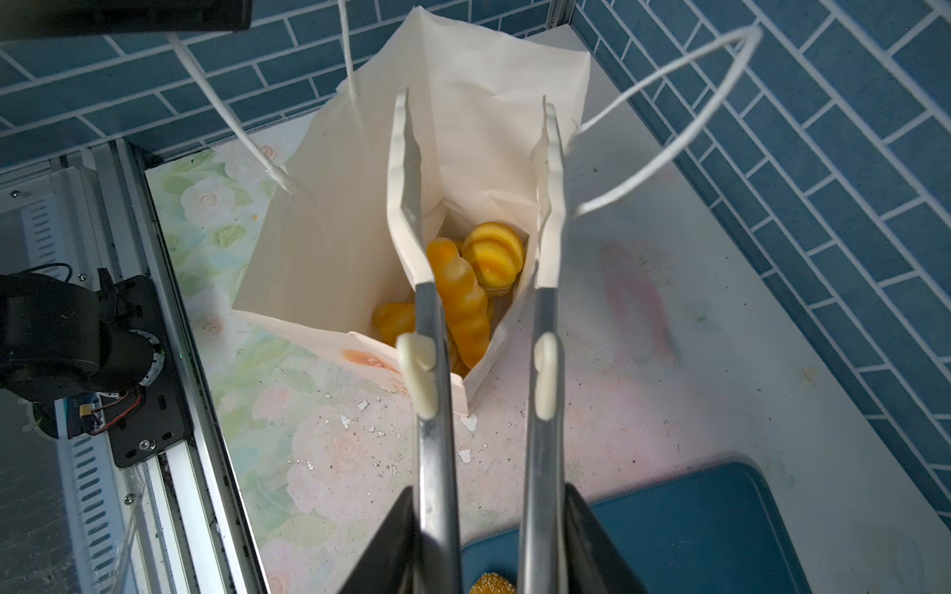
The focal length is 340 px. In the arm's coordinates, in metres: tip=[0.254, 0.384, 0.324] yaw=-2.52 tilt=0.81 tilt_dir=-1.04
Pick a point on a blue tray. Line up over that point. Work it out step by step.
Blue tray: pixel (698, 535)
Spot straight below the gripper: (456, 453)
Error right in the image ≈ 0.271 m
Error up in the image ≈ -0.082 m
Image right, in the arm's axes = (cos(yaw), sin(yaw)) = (cos(-2.52), sin(-2.52)) = (-0.813, -0.582)
Image up, in the arm's axes = (-sin(yaw), cos(yaw)) = (0.582, -0.813)
Move = error right × image right + error up × image up = 0.271 × (-0.813, -0.582) + (-0.082) × (0.582, -0.813) = (-0.268, -0.091) m
Target = tip + move = (0.254, 0.384) + (-0.268, -0.091) = (-0.014, 0.293) m
Length of the move = √((-0.268)² + (-0.091)²) = 0.283 m
Already lined up (within 0.02 m)? 0.283 ≥ 0.02, so no
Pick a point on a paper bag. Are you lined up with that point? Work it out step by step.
Paper bag: pixel (298, 279)
Spot straight below the gripper: (456, 453)
Error right in the image ≈ -0.098 m
Error up in the image ≈ 0.097 m
Image right, in the arm's axes = (cos(yaw), sin(yaw)) = (cos(-2.52), sin(-2.52)) = (-0.813, -0.582)
Image up, in the arm's axes = (-sin(yaw), cos(yaw)) = (0.582, -0.813)
Move = error right × image right + error up × image up = -0.098 × (-0.813, -0.582) + 0.097 × (0.582, -0.813) = (0.136, -0.022) m
Target = tip + move = (0.254, 0.384) + (0.136, -0.022) = (0.390, 0.362) m
Length of the move = √(0.136² + (-0.022)²) = 0.138 m
Lined up (within 0.02 m)? 0.138 ≥ 0.02, so no
